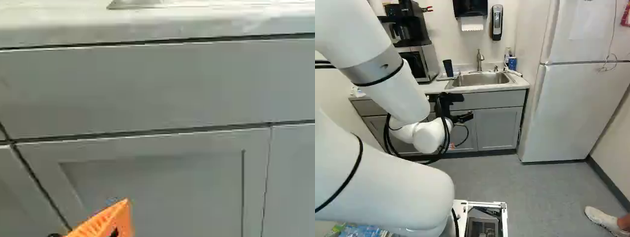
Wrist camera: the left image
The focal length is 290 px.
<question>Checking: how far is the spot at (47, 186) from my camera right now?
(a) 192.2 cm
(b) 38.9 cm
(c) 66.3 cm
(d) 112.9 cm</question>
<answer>(c) 66.3 cm</answer>
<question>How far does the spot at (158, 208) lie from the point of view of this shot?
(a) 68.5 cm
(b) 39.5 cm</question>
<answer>(a) 68.5 cm</answer>
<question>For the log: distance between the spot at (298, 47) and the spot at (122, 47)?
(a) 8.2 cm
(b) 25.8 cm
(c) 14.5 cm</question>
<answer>(b) 25.8 cm</answer>
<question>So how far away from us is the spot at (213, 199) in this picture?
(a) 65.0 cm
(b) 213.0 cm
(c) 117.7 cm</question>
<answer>(a) 65.0 cm</answer>
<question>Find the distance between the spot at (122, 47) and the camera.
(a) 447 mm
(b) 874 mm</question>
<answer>(a) 447 mm</answer>
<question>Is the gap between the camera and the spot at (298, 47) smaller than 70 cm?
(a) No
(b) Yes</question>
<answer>(b) Yes</answer>
